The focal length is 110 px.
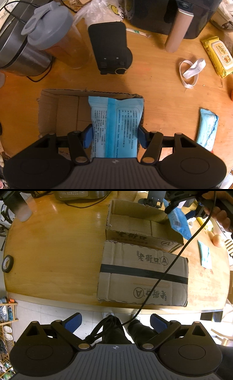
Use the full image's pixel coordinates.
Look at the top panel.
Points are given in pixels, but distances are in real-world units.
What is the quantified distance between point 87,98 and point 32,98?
210 millimetres

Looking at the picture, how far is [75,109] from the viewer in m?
0.281

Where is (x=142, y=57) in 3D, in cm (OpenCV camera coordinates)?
(7.0, -10.0, 28.8)

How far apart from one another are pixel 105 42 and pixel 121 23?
48 mm

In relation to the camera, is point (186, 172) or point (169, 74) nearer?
point (186, 172)

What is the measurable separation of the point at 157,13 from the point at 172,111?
0.811 ft

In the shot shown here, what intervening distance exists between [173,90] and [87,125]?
0.237 meters

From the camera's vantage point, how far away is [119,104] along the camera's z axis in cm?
13.4

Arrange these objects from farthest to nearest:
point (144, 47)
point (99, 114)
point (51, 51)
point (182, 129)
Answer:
point (144, 47), point (182, 129), point (51, 51), point (99, 114)

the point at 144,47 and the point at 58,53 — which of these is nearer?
the point at 58,53

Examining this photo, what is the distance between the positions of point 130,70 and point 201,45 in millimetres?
271

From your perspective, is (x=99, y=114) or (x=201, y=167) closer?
(x=201, y=167)

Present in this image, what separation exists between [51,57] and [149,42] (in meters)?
0.278

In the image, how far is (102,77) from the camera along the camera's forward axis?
0.291 m

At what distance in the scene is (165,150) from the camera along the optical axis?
24.1 centimetres

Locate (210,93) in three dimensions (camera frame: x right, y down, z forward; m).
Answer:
(0.281, -0.008, 0.255)

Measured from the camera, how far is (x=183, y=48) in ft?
0.918

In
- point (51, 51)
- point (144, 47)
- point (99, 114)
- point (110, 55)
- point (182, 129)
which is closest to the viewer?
point (99, 114)

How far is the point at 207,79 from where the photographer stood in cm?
26.1

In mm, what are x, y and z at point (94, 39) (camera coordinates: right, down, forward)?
(-39, -99, 185)

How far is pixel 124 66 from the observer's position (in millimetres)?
241

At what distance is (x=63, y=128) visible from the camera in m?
0.277

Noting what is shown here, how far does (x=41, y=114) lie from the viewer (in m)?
0.227
